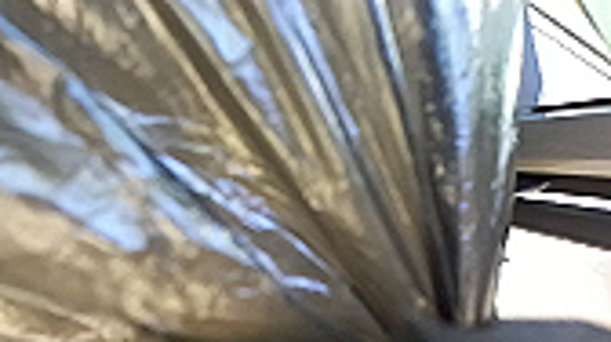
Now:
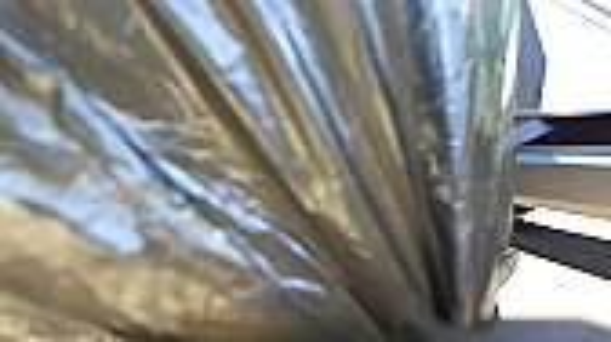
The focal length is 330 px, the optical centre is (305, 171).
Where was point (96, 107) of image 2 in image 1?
moved
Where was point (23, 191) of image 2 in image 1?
moved
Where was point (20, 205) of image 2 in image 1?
moved
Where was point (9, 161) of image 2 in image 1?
moved
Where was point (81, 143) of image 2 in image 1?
moved
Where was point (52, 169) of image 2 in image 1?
moved
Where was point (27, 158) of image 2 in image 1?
moved
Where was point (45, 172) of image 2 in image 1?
moved
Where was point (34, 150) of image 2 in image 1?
moved
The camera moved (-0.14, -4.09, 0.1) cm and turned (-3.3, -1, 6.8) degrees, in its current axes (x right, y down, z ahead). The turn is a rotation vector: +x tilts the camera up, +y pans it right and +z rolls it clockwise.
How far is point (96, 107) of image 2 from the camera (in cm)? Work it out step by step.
In image 1: it moved, so can't triangulate
Depth by eye ≈ 7.1 cm
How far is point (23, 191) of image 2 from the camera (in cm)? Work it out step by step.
In image 1: it moved, so can't triangulate
Depth by eye ≈ 6.6 cm
